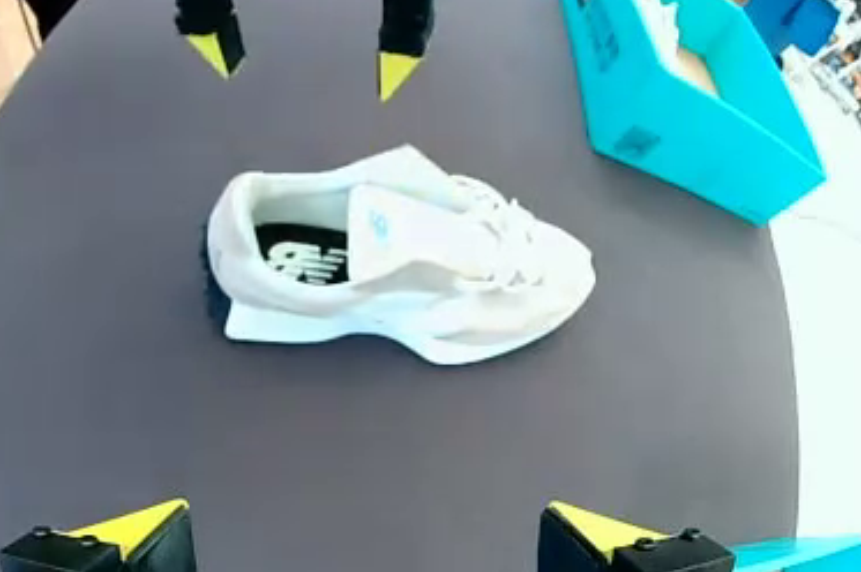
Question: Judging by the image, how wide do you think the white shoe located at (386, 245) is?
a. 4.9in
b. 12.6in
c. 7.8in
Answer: a.

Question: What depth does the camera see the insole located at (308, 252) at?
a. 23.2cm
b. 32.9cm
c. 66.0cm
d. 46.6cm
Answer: b.

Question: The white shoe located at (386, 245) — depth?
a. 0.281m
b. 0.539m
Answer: a.

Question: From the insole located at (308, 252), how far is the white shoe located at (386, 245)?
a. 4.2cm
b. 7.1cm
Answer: b.

